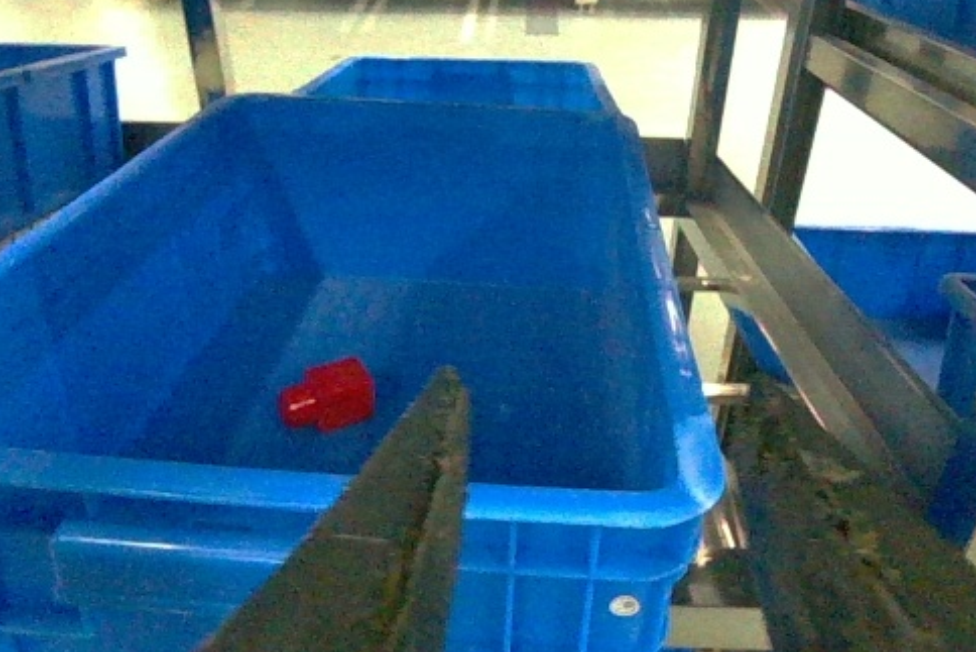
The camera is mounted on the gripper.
A person stands in front of the camera, facing it. Which of their hands, right or left, is nearer to the blue crate seen at (37, 128)?
Options: right | left

right

If this photo were rotated a quarter turn anticlockwise, which part would the blue crate seen at (37, 128) end up in, top or bottom?
Options: bottom | top

bottom

The small glossy red plastic brick seen at (333, 398) lands on which side, right or left, if the image is flipped side-to-side?
Options: right | left

right

